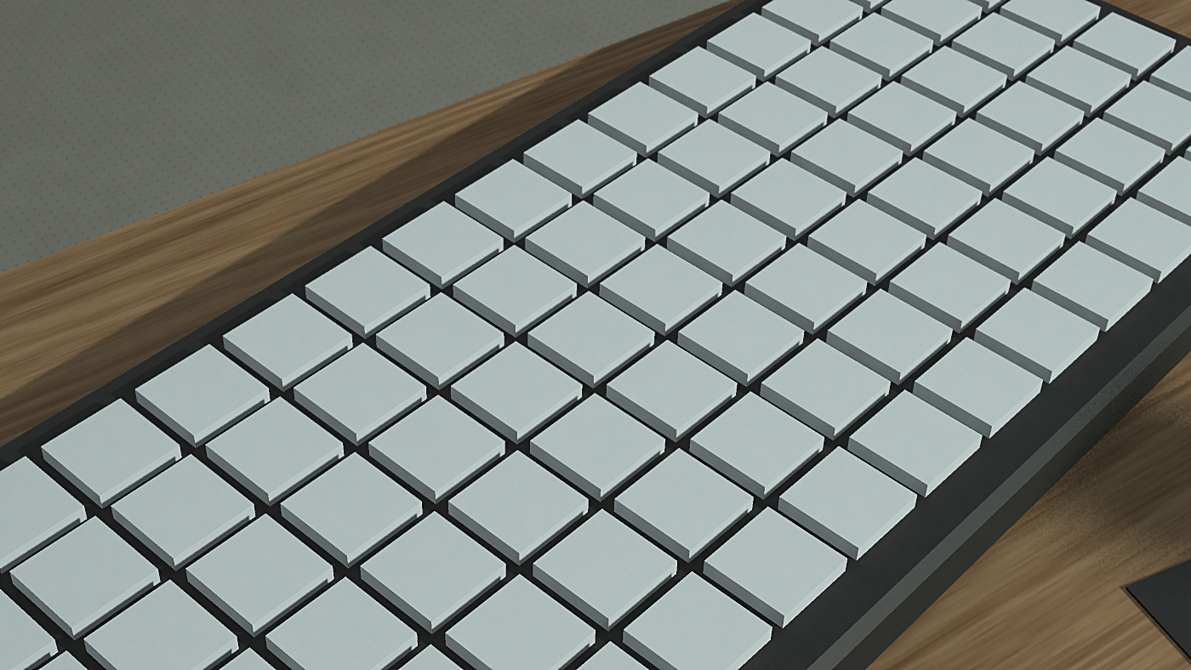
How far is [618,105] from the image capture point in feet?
1.249

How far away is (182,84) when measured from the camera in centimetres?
162.7

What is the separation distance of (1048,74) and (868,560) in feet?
0.476

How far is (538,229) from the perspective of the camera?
35.5cm

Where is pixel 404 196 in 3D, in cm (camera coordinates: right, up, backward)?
(-4.0, 2.9, -38.4)

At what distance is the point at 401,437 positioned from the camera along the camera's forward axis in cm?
30.8

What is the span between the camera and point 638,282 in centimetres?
33.9

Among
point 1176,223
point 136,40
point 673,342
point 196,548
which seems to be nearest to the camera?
point 196,548

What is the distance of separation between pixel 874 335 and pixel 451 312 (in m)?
0.076

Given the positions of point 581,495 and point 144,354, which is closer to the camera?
point 581,495

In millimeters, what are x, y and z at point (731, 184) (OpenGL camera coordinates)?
(27, 30, -365)

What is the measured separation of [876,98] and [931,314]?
66mm

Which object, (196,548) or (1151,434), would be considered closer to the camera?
(196,548)

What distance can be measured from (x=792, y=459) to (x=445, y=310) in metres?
0.070

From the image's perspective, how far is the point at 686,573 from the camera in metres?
0.292

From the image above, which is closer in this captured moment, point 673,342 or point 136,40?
point 673,342

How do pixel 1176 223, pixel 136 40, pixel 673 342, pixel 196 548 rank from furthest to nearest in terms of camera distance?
pixel 136 40 > pixel 1176 223 > pixel 673 342 > pixel 196 548

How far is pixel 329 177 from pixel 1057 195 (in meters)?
0.149

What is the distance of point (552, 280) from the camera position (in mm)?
339

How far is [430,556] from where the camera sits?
0.289 meters

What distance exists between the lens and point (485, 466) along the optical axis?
1.008 ft

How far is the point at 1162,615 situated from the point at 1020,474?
1.27 inches

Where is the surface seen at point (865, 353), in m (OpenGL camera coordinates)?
(0.048, -0.003, -0.327)
